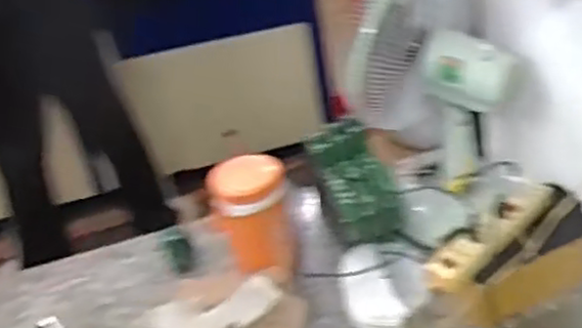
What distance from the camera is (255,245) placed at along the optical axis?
4.759 feet

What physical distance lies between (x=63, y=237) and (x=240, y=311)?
1.467 m

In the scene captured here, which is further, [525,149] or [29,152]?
[29,152]

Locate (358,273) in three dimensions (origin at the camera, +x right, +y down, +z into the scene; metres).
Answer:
(0.128, 0.198, 1.318)

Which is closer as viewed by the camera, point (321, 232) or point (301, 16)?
point (321, 232)

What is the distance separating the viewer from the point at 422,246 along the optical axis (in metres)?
1.515

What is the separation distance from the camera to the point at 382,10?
1244 millimetres

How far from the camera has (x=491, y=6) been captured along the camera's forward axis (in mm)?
1321

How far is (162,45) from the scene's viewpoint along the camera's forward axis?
7.762 ft

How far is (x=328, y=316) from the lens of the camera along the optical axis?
52.96 inches

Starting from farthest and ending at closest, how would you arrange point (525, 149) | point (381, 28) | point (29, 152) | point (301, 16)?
point (301, 16), point (29, 152), point (525, 149), point (381, 28)

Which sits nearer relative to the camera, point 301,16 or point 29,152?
point 29,152

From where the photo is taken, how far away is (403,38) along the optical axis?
1.232 m

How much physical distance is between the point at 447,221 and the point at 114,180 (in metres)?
1.504

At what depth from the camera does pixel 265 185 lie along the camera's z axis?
136.9 centimetres

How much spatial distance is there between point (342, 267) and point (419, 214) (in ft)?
0.893

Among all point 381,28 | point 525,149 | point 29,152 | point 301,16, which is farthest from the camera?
point 301,16

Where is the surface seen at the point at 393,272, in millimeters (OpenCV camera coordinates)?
(195, 202, 1342)

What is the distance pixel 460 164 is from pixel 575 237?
0.264 metres

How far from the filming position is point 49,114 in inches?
91.36

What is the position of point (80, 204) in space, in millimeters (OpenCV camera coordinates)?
(-682, 126, 2585)

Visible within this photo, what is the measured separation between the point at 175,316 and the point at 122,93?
45.99 inches

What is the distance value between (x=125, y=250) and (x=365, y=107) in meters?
0.712
